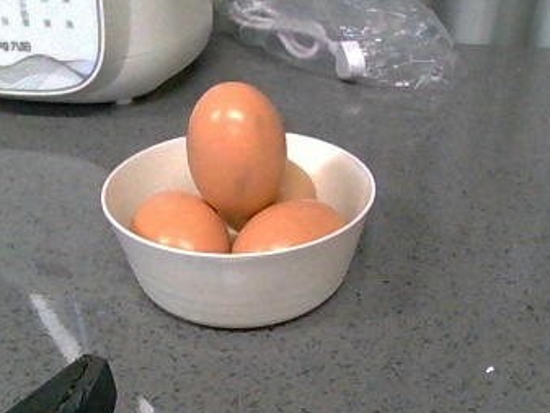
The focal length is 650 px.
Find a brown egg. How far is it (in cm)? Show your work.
Pixel: (175, 217)
Edges: (135, 213), (226, 226)
Span in pixels = √((226 − 135)² + (226 − 213)²) = 92 px
Actual span ≈ 3.9 cm
Distance = focal length × actual span / span in pixels = 650 × 3.9 / 92 = 27.6 cm
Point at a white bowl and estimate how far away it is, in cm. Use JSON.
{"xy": [263, 288], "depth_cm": 25.2}
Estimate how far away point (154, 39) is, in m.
0.464
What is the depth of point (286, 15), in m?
0.610
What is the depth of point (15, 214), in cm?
35.5
